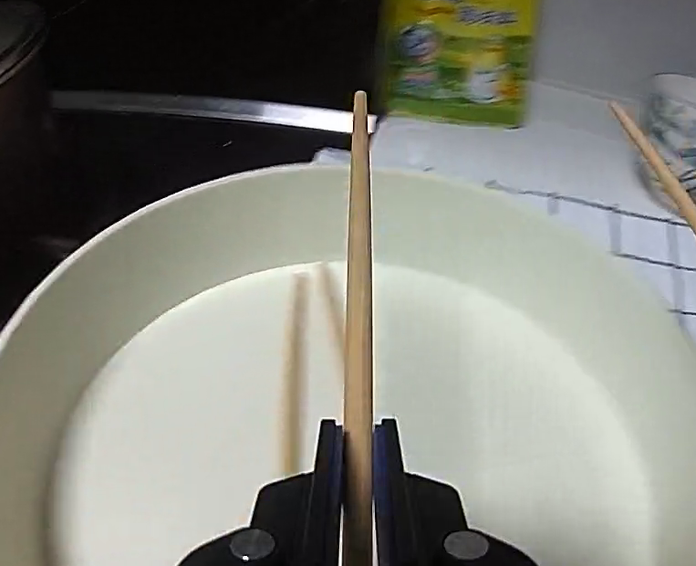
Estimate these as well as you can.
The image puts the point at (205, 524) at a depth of 199 millimetres.
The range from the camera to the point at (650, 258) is 351 millimetres.
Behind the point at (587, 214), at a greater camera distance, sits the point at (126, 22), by 67 millimetres.
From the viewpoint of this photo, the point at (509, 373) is 259 millimetres away.
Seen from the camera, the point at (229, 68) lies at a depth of 454 millimetres.
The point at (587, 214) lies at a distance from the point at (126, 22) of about 419 millimetres.
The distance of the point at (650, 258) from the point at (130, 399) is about 338 millimetres.
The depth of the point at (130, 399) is 236 millimetres.
